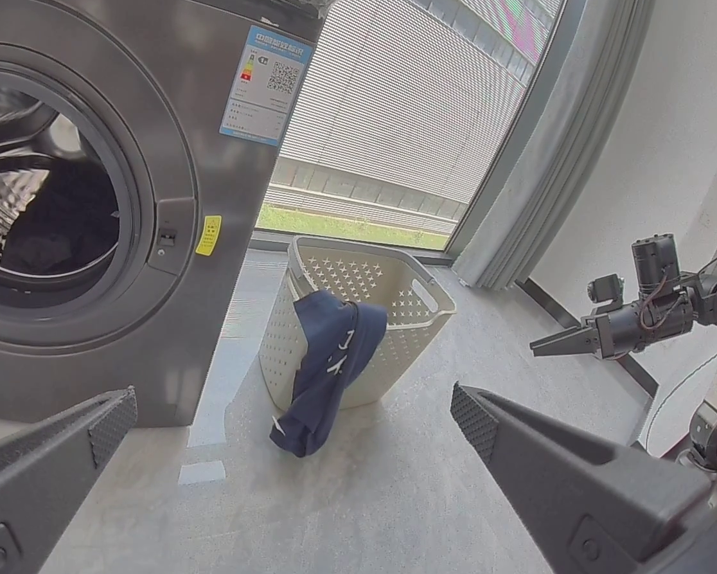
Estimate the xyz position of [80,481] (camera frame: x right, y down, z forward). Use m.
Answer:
(-0.065, 0.053, 0.061)

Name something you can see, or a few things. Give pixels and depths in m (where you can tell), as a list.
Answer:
- navy garment [322,364]: 0.581 m
- floor [289,545]
- laundry basket [408,306]: 0.915 m

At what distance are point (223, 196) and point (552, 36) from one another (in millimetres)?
1964

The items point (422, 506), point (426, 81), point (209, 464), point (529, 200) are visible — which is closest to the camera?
point (209, 464)

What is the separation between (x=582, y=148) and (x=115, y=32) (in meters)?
2.084

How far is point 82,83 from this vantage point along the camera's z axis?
191 millimetres

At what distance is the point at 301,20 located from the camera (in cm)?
24.5

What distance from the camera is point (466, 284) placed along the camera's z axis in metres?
1.861

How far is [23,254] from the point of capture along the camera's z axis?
0.342 meters

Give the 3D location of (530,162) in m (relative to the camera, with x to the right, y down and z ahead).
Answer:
(0.856, -0.565, 1.496)

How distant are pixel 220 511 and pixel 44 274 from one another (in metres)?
0.506

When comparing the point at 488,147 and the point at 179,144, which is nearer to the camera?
the point at 179,144

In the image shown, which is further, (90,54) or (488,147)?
(488,147)

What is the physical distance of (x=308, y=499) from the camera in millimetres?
630

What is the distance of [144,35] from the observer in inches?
7.43

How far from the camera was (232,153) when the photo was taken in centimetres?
30.0

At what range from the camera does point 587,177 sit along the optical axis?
182.3 centimetres

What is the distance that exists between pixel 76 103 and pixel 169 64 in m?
0.094
